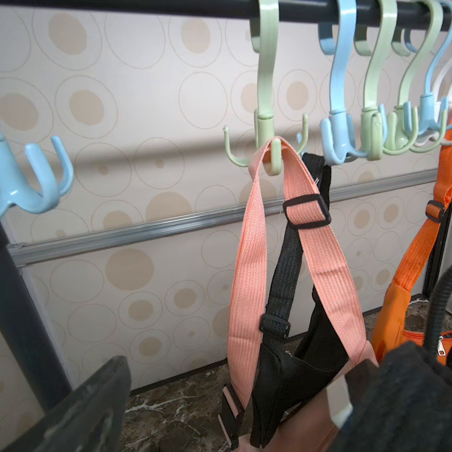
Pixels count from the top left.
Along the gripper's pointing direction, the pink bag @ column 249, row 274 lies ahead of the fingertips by 6 inches.
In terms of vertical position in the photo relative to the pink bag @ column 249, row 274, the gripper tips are further down.
